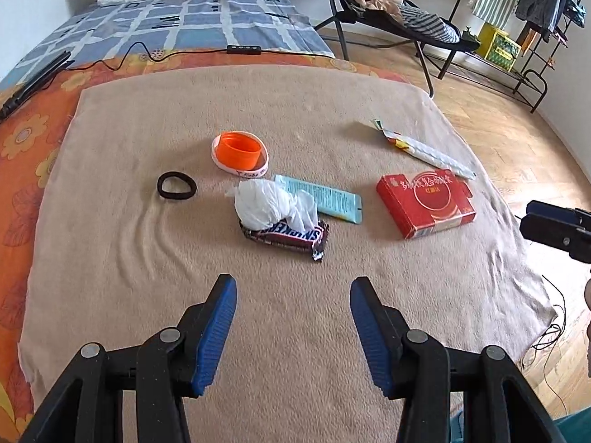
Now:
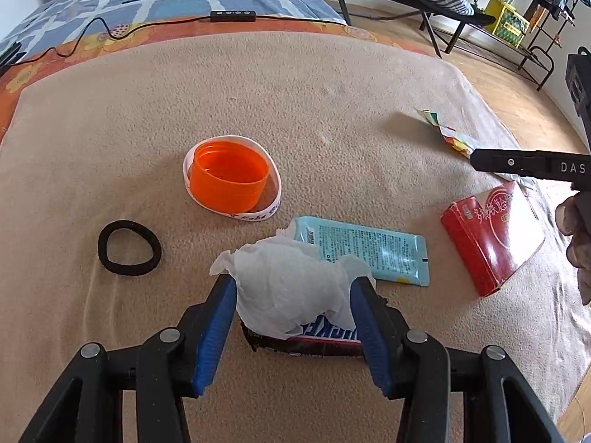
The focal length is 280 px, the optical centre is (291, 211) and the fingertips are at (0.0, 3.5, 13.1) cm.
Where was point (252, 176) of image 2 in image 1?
[252, 149]
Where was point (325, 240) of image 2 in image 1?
[291, 187]
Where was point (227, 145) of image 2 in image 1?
[238, 135]
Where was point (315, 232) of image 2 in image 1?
[286, 183]
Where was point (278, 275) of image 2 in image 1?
[262, 193]
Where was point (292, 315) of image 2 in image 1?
[267, 212]
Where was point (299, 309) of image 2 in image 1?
[272, 212]
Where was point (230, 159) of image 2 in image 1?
[239, 141]
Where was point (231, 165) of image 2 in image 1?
[240, 143]
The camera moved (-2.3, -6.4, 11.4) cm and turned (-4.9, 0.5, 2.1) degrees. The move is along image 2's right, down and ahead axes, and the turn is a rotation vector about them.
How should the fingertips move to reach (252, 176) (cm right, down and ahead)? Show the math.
In image 1: (252, 149)
Lens distortion: small
Corrected for the turn = (252, 149) rotated by (4.9, -0.5, -2.1) degrees = (246, 125)
Disparity in y = 125 − 176 = -51 px
Pixels from centre = 125 − 211 = -86 px
Depth = (focal length × move down − pixels from centre × move ahead) ÷ disparity = (280 × (-6.4) − (-86) × 11.4) ÷ (-51) = (-1792 − (-980.4)) ÷ (-51) = -811.6 ÷ (-51) = 15.9 cm
Right of the camera = (x − centre x) × depth ÷ focal length = (252 − 291) × 15.9 ÷ 280 = -2.2 cm
Down from the camera = (y − centre y) × depth ÷ focal length = (176 − 211) × 15.9 ÷ 280 = -2.0 cm
From the fingertips = (right, down, depth) − fingertips = (-2.2, -2.0, 15.9) − (0.0, 3.5, 13.1) = (-2.2, -5.5, 2.8) cm
If I closed now, would that point be between the fingertips? no
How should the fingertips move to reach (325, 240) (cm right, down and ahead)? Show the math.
In image 1: (291, 187)
Lens distortion: small
Corrected for the turn = (291, 187) rotated by (4.9, -0.5, -2.1) degrees = (287, 163)
Disparity in y = 163 − 240 = -77 px
Pixels from centre = 163 − 211 = -48 px
Depth = (focal length × move down − pixels from centre × move ahead) ÷ disparity = (280 × (-6.4) − (-48) × 11.4) ÷ (-77) = (-1792 − (-547.2)) ÷ (-77) = -1244.8 ÷ (-77) = 16.2 cm
Right of the camera = (x − centre x) × depth ÷ focal length = (325 − 291) × 16.2 ÷ 280 = 2.0 cm
Down from the camera = (y − centre y) × depth ÷ focal length = (240 − 211) × 16.2 ÷ 280 = 1.7 cm
From the fingertips = (right, down, depth) − fingertips = (2.0, 1.7, 16.2) − (0.0, 3.5, 13.1) = (2.0, -1.8, 3.1) cm
If I closed now, would that point be between the fingertips? no
